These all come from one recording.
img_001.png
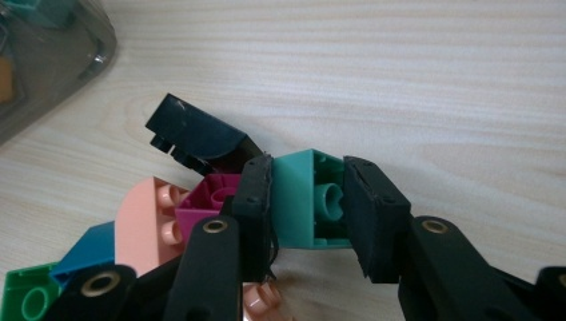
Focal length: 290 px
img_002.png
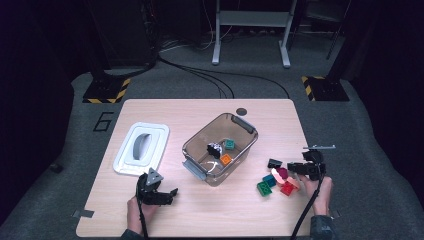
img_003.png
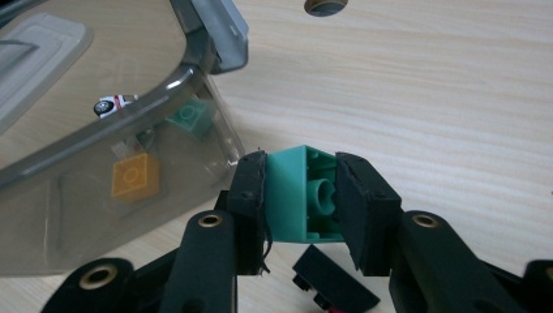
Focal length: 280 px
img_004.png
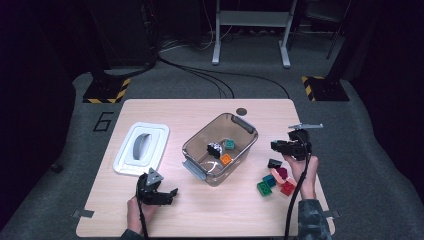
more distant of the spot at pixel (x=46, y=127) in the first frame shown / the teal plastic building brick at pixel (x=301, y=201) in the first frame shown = the spot at pixel (x=46, y=127) in the first frame shown
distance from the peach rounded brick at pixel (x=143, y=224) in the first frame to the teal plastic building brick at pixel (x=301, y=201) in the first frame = 7 centimeters
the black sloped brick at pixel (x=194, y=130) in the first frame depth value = 12 centimeters
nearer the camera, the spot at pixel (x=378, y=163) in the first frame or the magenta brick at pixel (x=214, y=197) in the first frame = the magenta brick at pixel (x=214, y=197) in the first frame
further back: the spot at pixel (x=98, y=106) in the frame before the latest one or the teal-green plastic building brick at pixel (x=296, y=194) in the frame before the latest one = the spot at pixel (x=98, y=106) in the frame before the latest one
